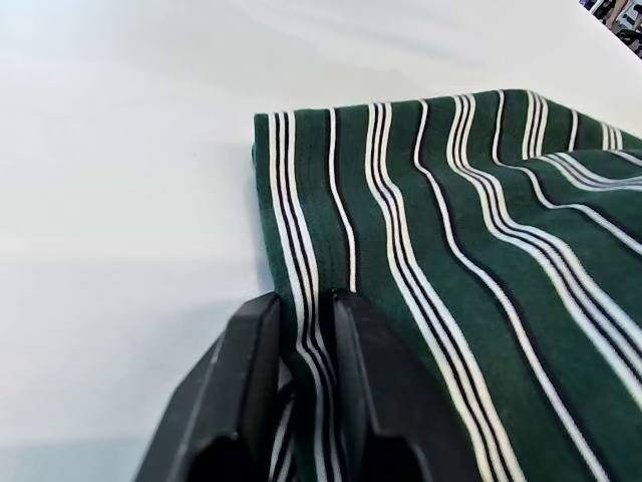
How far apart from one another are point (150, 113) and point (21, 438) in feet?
0.397

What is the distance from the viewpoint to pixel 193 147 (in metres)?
0.126

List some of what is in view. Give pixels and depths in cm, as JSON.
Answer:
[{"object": "T-shirt", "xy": [272, 125], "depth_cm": 11.7}]

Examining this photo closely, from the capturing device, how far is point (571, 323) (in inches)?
3.55

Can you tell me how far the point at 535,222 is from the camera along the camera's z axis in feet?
0.388

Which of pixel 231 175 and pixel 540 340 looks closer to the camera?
pixel 540 340

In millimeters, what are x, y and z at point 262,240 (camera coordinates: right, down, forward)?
(-21, -7, 112)

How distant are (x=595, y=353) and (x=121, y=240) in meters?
0.149

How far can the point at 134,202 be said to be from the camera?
0.359 feet

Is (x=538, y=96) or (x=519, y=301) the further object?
(x=538, y=96)

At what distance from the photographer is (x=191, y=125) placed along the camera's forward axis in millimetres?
132

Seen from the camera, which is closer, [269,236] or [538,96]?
[269,236]

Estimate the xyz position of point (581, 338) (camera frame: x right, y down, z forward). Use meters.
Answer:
(0.076, 0.023, 0.088)

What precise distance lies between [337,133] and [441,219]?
54 millimetres

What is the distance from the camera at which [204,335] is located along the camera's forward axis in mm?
94

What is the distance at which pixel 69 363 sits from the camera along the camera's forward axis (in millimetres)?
84

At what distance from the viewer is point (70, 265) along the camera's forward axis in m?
0.095

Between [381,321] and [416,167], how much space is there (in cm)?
8.7
